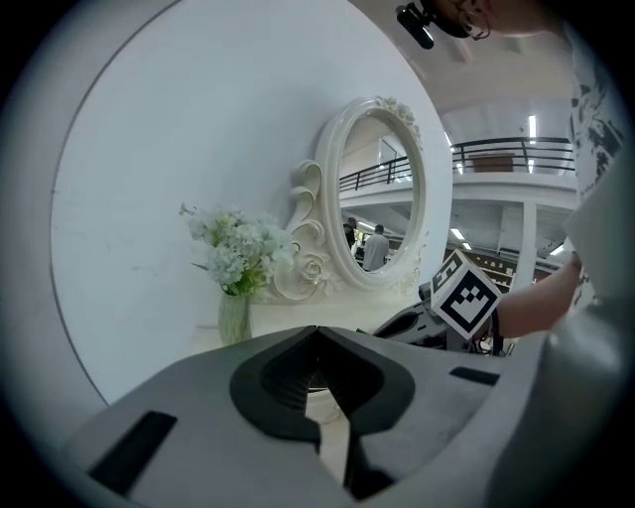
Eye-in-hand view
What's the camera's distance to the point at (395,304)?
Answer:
51.9 cm
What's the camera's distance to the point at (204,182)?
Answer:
24.9 cm
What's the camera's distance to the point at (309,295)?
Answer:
35.3 cm
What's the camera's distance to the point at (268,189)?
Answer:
31.3 cm
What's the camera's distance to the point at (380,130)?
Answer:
41.8 cm
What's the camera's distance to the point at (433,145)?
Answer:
58.1 cm
